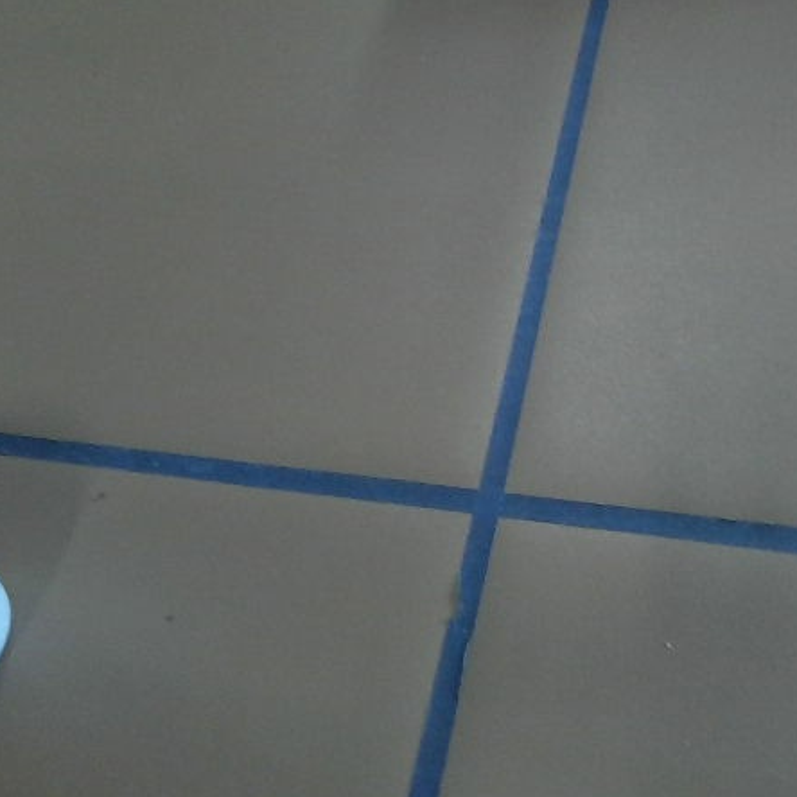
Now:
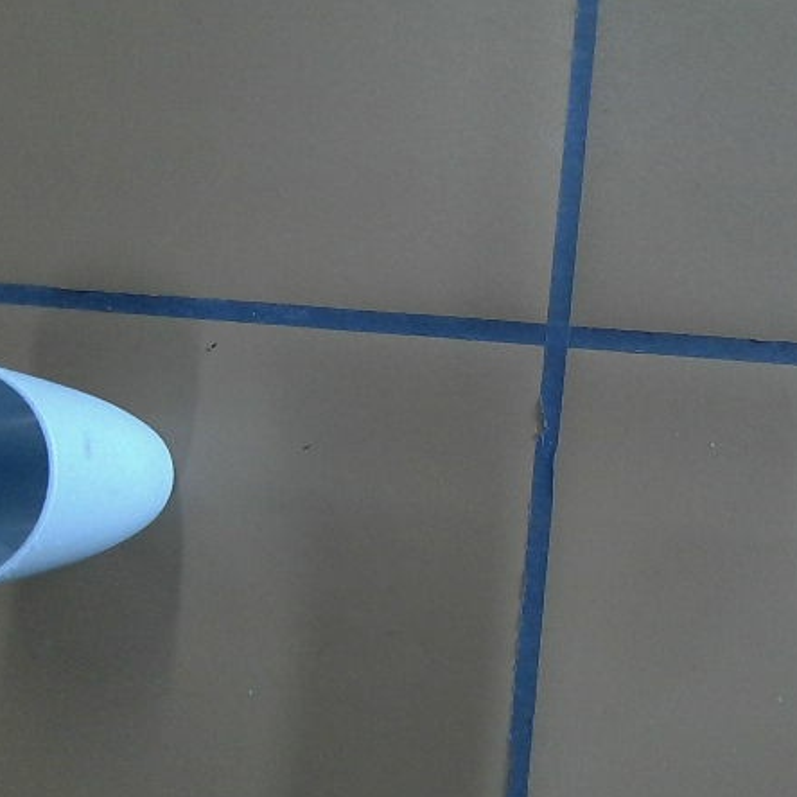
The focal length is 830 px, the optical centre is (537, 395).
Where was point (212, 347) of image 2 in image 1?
[99, 496]
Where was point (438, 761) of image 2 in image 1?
out of view
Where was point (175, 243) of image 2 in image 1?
[95, 389]
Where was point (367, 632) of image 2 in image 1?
out of view
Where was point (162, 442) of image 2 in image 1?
[6, 597]
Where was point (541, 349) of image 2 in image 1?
[468, 517]
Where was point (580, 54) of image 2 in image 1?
[544, 236]
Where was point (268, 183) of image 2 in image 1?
[208, 338]
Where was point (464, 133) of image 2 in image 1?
[416, 299]
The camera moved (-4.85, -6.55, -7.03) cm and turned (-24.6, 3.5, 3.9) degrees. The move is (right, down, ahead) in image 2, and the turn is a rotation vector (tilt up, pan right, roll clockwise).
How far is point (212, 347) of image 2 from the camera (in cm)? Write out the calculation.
Match in image 1: (99, 496)
Lens distortion: small
Without the rotation = (99, 496) rotated by (24.6, -3.5, -3.9) degrees = (11, 163)
Disparity in x = 11 - 212 = -201 px
Pixels from centre = 11 - 537 = -526 px
Depth = (focal length * move right - pixels from centre * move ahead) / disparity = (830 * (-4.85) - (-526) * (-7.03)) / (-201) = (-4025.5 - 3697.78) / (-201) = -7723.28 / (-201) = 38.4 cm
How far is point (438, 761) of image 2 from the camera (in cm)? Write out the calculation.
Match in image 1: out of view, so can't triangulate
Depth by eye: about 36.3 cm
